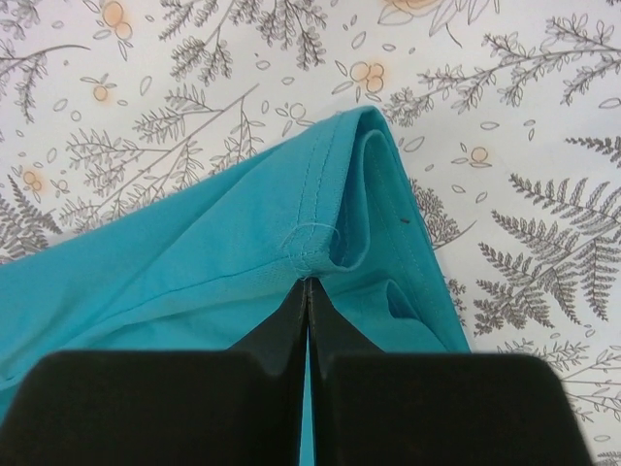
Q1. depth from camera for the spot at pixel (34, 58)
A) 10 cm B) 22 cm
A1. B)

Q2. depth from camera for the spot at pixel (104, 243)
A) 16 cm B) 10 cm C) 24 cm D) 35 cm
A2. C)

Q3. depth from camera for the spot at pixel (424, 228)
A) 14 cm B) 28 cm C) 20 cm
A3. C)

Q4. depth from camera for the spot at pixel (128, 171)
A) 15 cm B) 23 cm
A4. B)

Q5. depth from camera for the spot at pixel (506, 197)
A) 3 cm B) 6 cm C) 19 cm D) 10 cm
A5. C)

